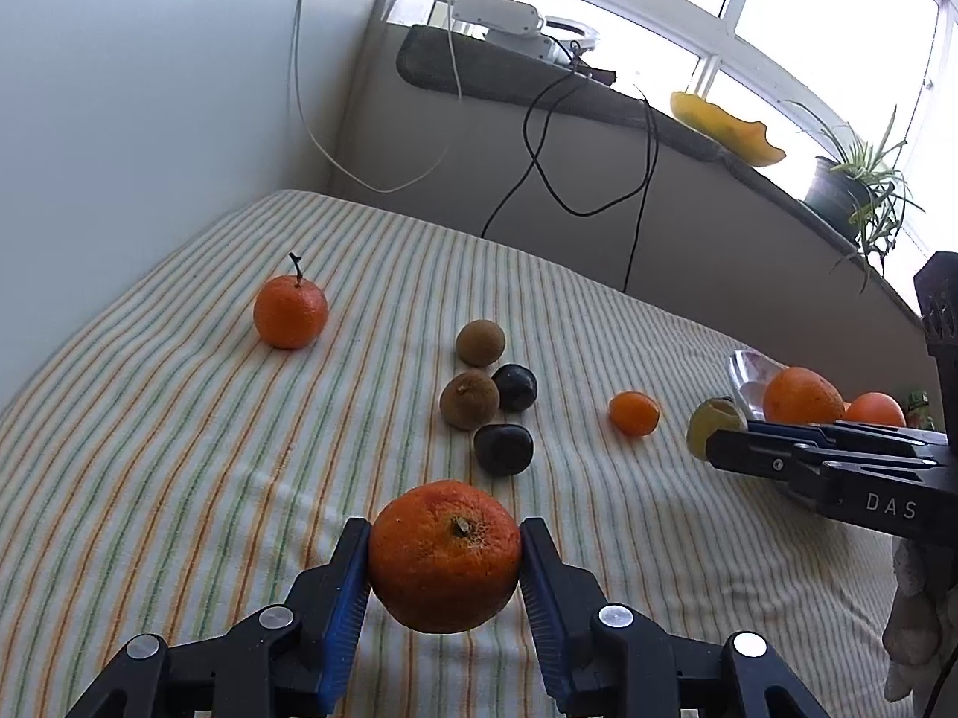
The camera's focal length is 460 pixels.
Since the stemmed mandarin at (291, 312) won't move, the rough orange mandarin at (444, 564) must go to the left in the image to meet it.
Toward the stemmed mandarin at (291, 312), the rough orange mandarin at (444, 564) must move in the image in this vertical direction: up.
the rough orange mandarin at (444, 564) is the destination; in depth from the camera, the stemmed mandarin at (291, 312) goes closer
